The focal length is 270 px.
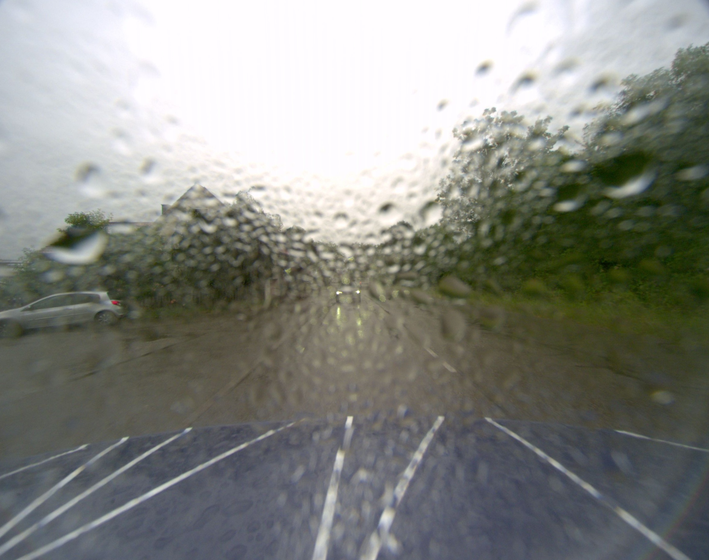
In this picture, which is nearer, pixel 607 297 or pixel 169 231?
pixel 607 297

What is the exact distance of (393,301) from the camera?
1898 centimetres

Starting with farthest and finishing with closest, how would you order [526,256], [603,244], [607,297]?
[526,256]
[603,244]
[607,297]

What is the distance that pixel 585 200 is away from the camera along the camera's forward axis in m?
9.57

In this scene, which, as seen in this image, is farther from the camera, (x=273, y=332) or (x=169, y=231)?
(x=169, y=231)

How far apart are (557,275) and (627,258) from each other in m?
2.50

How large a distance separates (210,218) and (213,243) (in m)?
2.11

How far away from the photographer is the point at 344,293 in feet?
62.3

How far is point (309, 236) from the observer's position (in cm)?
7435

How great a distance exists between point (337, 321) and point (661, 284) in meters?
10.2

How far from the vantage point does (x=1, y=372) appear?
5.27 meters

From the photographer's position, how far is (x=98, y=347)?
24.5ft

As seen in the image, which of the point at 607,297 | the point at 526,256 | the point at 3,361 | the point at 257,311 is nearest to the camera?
the point at 3,361

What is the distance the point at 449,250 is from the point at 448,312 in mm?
13322

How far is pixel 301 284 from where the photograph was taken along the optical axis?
24.0m

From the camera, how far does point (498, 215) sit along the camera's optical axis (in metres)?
15.2

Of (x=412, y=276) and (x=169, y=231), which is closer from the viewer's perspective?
(x=169, y=231)

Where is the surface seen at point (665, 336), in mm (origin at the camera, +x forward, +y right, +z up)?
(6194, 7039, -1295)

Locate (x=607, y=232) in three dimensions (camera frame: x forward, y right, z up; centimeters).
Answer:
(958, 884, 167)

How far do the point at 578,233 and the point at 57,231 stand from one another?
2418 cm

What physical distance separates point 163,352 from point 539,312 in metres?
12.0

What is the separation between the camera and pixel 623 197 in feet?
26.2

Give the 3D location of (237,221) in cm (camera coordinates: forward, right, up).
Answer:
(1527, -666, 333)
